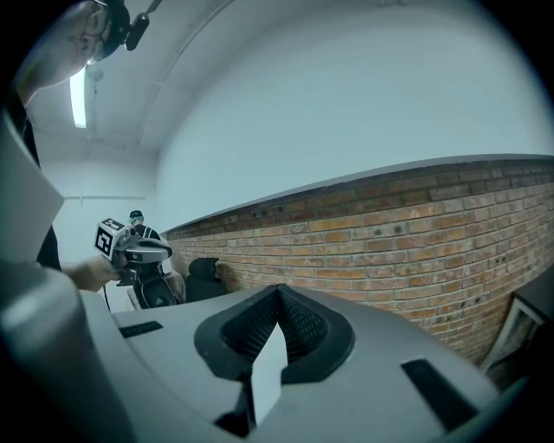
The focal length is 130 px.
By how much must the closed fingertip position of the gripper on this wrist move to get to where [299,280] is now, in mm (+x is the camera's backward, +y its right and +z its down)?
(-570, 123, 268)

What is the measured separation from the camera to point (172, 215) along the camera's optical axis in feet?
4.337

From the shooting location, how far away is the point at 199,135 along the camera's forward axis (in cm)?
93.1

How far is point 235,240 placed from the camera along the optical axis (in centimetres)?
93.2

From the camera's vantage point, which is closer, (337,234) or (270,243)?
(337,234)

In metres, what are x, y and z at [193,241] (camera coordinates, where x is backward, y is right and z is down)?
(-1.346, -0.964, 0.227)

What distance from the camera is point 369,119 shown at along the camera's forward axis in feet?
1.115

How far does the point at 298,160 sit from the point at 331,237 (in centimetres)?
37.1

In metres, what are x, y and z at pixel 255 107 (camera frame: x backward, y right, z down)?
(-0.593, -0.123, -0.641)

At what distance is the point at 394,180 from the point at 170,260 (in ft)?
10.080

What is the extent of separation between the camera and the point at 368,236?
497 millimetres

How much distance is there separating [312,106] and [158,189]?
102.09 inches

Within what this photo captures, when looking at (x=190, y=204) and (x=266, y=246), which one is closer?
(x=266, y=246)

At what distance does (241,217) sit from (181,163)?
40.21 inches

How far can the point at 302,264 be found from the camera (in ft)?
2.181

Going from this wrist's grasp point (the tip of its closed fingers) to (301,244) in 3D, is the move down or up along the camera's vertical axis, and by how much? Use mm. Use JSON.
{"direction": "down", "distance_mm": 62}

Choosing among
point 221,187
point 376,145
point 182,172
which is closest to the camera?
point 376,145

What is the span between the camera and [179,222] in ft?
3.900

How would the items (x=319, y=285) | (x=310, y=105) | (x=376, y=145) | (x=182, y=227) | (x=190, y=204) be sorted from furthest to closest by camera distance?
(x=182, y=227), (x=190, y=204), (x=319, y=285), (x=310, y=105), (x=376, y=145)

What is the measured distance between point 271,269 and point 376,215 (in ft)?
2.060

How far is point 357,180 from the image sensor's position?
50.5 centimetres

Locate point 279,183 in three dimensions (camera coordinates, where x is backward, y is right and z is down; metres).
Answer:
(-0.549, 0.006, -0.164)

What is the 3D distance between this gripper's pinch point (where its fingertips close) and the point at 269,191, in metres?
0.508

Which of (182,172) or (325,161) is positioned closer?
(325,161)

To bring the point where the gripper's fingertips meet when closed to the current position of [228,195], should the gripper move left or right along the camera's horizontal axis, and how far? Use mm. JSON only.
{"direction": "left", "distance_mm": 275}

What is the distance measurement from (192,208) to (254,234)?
24.49 inches

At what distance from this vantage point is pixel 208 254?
1.168m
